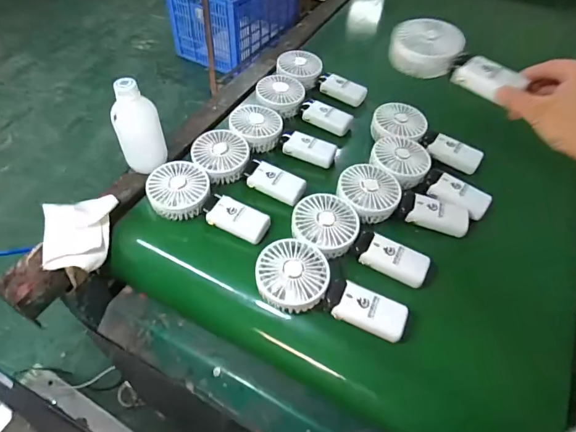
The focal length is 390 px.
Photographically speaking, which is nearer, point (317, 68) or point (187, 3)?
point (317, 68)

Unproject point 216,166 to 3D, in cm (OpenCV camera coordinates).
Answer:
(-11.0, -7.5, 59.8)

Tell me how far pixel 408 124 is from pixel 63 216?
54.8cm

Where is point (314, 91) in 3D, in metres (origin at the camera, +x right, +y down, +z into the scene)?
(0.052, -0.245, 0.780)

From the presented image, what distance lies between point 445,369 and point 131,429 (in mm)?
860

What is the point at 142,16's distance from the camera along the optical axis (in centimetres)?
239.9

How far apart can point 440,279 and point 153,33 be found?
97.00 inches

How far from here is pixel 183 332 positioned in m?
0.603

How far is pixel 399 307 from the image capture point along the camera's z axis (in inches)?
18.49

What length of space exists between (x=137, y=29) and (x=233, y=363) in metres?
2.453

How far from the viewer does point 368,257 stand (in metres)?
0.517

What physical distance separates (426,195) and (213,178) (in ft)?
1.050

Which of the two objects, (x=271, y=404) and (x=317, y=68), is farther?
(x=317, y=68)

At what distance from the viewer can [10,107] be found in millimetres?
1975

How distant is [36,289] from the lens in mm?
492

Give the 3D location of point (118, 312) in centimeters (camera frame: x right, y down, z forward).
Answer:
(-26.9, 15.4, 61.9)

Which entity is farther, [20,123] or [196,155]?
[20,123]

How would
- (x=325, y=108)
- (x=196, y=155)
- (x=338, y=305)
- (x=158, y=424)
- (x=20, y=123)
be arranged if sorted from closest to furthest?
1. (x=338, y=305)
2. (x=196, y=155)
3. (x=325, y=108)
4. (x=158, y=424)
5. (x=20, y=123)

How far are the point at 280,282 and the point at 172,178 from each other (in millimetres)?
231

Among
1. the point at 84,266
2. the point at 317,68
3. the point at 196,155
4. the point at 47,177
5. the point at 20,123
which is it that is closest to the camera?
the point at 84,266

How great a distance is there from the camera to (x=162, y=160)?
615 millimetres

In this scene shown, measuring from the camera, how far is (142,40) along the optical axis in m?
2.432

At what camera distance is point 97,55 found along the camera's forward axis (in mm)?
2379
